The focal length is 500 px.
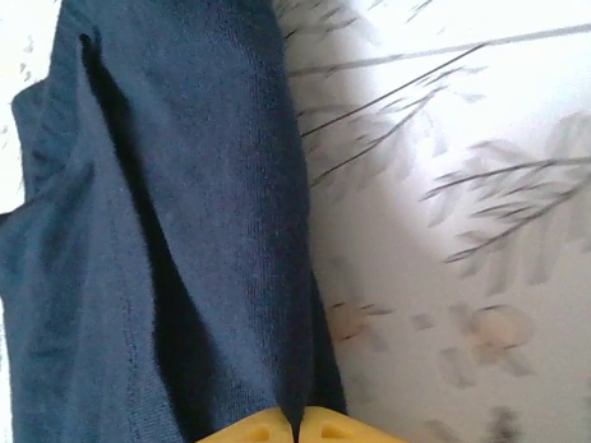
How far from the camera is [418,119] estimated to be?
0.325 feet

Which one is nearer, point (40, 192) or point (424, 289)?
point (424, 289)

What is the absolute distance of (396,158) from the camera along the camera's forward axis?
0.102 metres

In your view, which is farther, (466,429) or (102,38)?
(102,38)

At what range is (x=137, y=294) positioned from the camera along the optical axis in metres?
0.146

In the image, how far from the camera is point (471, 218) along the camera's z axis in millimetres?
89

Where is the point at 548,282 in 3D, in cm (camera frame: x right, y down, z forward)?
(4.0, 1.0, 7.8)

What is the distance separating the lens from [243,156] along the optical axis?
0.373ft

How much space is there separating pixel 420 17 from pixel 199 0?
59mm

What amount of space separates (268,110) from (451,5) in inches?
1.68

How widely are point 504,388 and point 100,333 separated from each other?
134 millimetres

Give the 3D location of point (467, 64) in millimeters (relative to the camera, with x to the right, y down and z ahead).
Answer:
(32, -29, 93)

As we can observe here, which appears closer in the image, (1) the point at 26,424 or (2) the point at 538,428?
(2) the point at 538,428

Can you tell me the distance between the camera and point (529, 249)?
8.1 centimetres

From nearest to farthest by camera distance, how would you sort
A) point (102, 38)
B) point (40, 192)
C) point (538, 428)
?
1. point (538, 428)
2. point (102, 38)
3. point (40, 192)

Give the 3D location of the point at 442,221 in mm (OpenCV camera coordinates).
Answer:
(27, 0, 93)

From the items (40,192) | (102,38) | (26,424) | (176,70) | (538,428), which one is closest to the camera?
(538,428)

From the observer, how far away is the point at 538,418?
77 millimetres

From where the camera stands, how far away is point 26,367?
0.677 feet

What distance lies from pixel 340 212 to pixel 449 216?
0.087 feet

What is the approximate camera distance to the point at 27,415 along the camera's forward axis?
0.204 m
